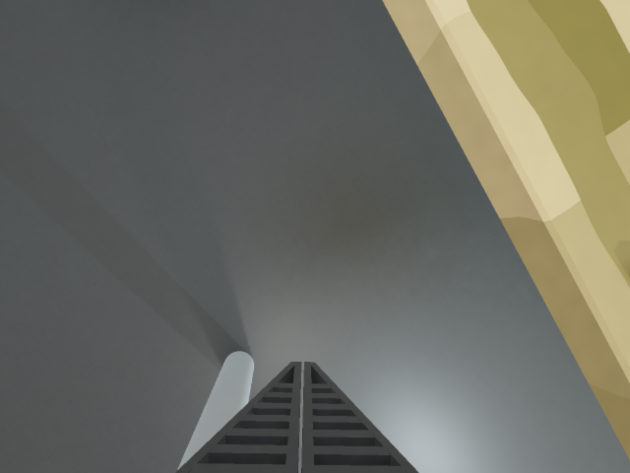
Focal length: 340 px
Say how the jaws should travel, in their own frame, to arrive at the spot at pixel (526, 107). right: 0.097 m, up: 0.101 m and forward: 0.038 m
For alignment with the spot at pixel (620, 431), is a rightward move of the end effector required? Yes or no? yes
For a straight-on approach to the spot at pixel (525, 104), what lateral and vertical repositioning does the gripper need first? right: 0.097 m and up: 0.102 m
